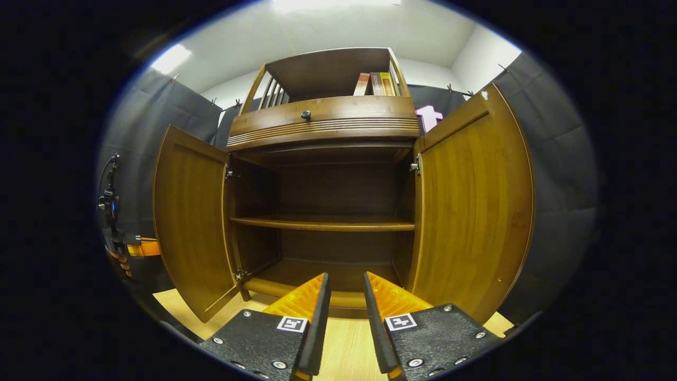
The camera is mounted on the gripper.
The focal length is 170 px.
Question: Give me the depth of point [377, 271]. Round it. Write numbers in words.
Answer: sixty-four centimetres

Question: I'd like the distance from the camera to point [435, 119]. Round it. Write numbers in words.
Answer: eighty-two centimetres

Question: is point [386, 153] nearer to camera compared to point [410, 257]
Answer: no

Question: Say which is nearer to the lens: point [439, 130] or point [380, 260].
Answer: point [439, 130]

